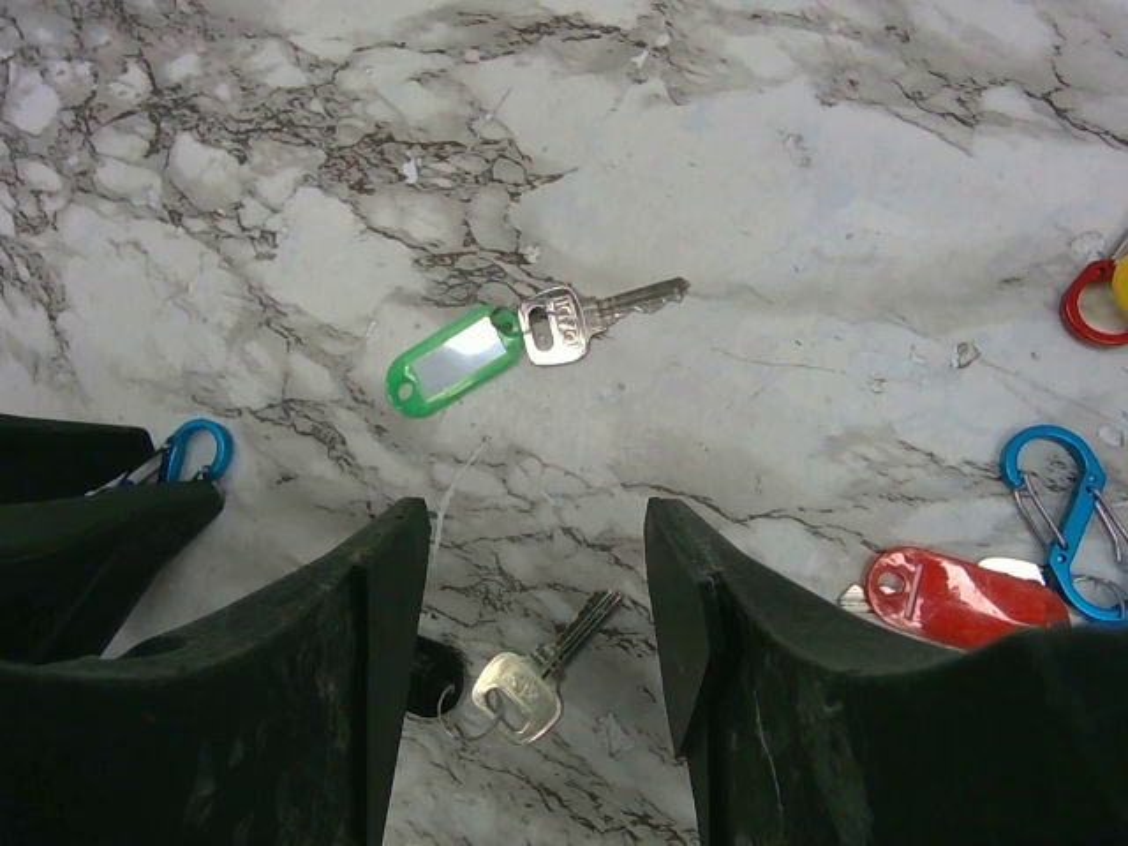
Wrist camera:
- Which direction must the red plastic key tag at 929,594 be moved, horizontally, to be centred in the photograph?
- left
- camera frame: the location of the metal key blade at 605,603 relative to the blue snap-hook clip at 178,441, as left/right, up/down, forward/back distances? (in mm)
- 144 millimeters to the right, 46 millimeters down and 37 millimeters back
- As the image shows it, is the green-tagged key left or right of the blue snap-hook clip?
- right
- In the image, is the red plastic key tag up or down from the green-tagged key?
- down
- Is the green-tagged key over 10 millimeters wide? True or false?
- true
